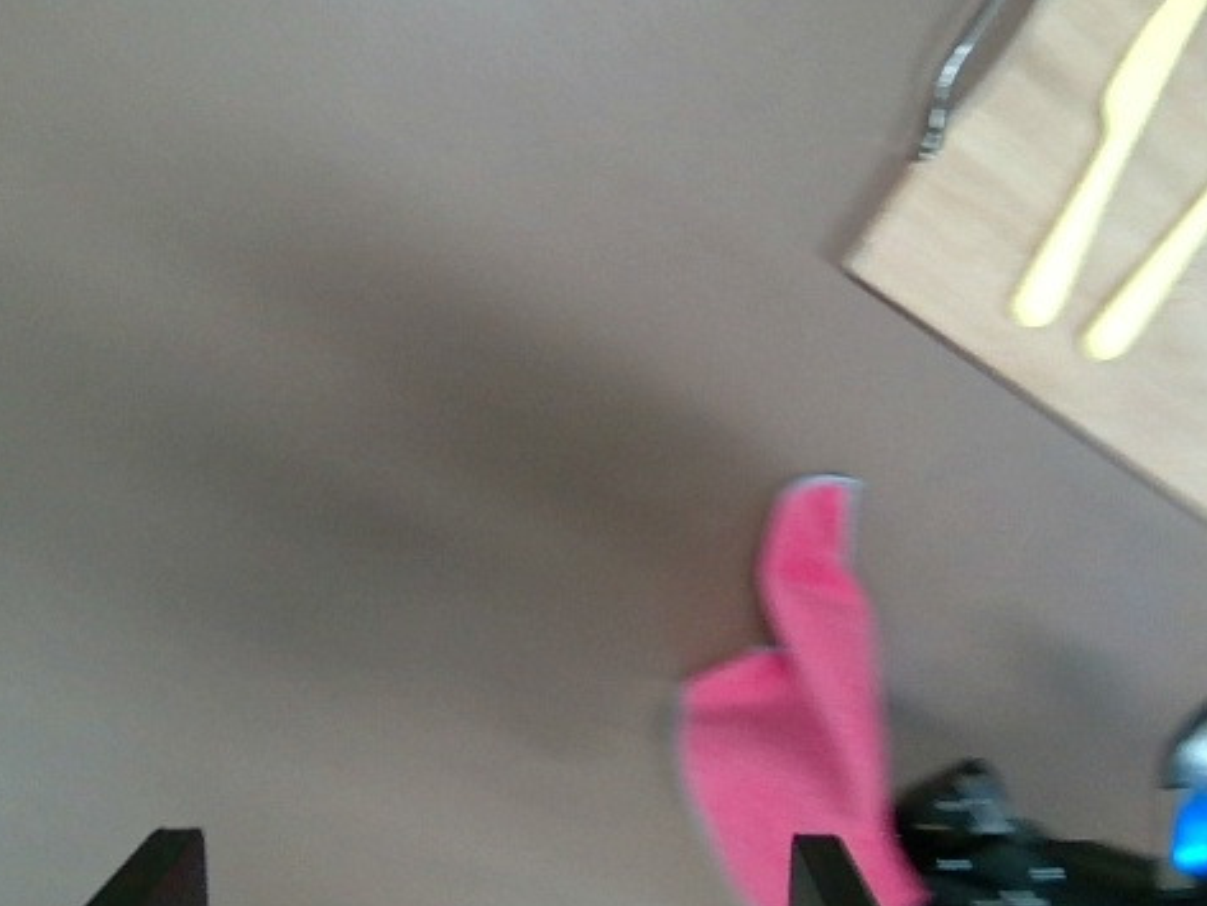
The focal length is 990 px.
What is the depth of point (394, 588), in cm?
53.6
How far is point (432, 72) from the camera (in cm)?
43.0
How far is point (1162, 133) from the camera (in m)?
0.477
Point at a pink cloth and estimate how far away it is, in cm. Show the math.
Pixel: (779, 746)
Endpoints: (679, 727), (878, 694)
Size in the image = √((878 - 679)² + (727 - 694)²) = 202 px
Actual size ≈ 11.6 cm
Distance = focal length · actual size / size in the image = 990 · 11.6 / 202 = 56.9 cm
